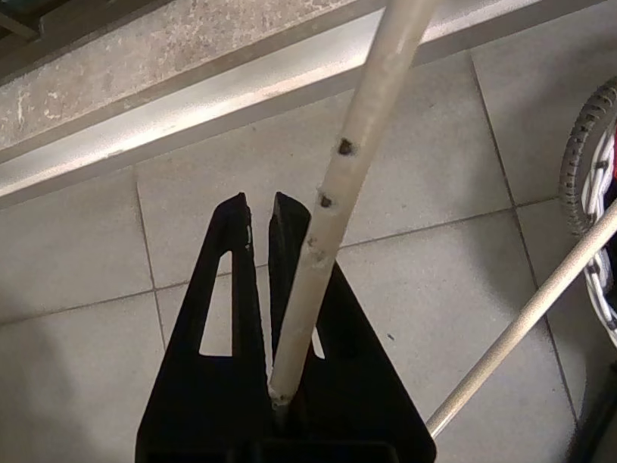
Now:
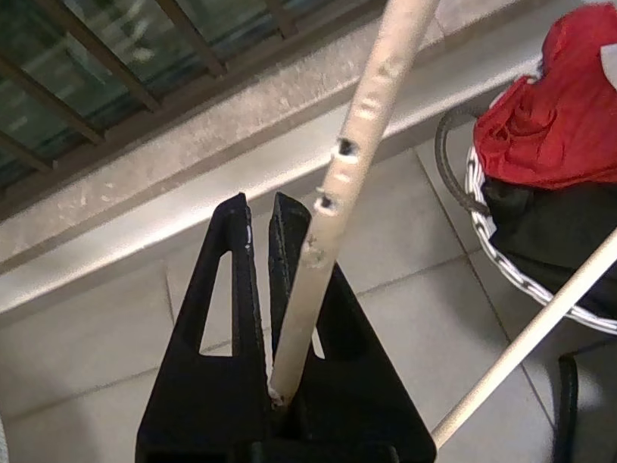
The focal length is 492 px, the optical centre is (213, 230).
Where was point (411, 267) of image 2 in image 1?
[441, 215]
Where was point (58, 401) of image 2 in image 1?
[21, 318]
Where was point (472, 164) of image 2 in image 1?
[604, 165]
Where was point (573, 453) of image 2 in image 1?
[593, 454]
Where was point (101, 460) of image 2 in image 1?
[74, 386]
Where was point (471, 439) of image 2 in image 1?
[478, 419]
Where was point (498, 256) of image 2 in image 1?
[612, 320]
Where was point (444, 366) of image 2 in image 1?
[462, 338]
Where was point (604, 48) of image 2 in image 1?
out of view
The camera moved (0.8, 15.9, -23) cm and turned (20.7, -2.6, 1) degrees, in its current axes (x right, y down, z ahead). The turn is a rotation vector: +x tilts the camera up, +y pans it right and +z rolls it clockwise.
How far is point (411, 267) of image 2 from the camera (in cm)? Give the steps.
Same point in image 1: (441, 215)
Lens distortion: small
Without the rotation = (441, 215) rotated by (-20.7, 2.6, -1) degrees = (484, 396)
Parallax in y = 396 - 267 = 129 px
Pixels from centre = 396 - 230 = 166 px
Depth = (focal length · move down - pixels from centre · move ahead) / parallax = (492 · 15.9 - 166 · (-23)) / 129 = (7822.8 - (-3818)) / 129 = 11640.8 / 129 = 90.2 cm
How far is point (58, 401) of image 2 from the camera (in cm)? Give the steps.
Same point in image 1: (21, 318)
Lens distortion: small
Without the rotation = (21, 318) rotated by (-20.7, 2.6, -1) degrees = (24, 524)
Parallax in y = 524 - 401 = 123 px
Pixels from centre = 524 - 230 = 294 px
Depth = (focal length · move down - pixels from centre · move ahead) / parallax = (492 · 15.9 - 294 · (-23)) / 123 = (7822.8 - (-6762)) / 123 = 14584.8 / 123 = 118.6 cm
